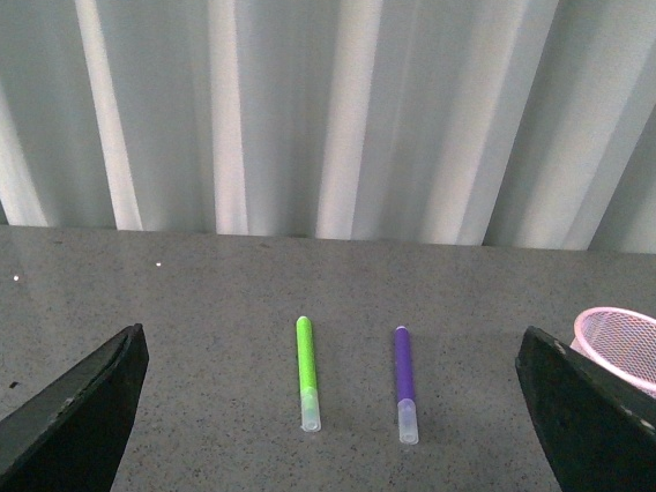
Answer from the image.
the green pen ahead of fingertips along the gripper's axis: 0.267 m.
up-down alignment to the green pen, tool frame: 0.248 m down.
